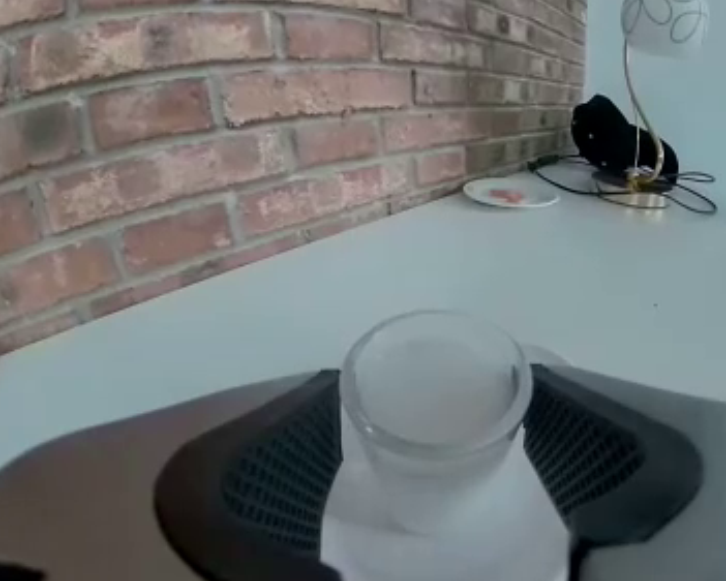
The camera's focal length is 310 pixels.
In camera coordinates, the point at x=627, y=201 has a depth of 14 inches.
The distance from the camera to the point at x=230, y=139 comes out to 11 inches.
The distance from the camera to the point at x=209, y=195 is 12 inches.
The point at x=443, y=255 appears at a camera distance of 13 inches.
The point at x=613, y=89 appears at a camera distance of 22 inches.
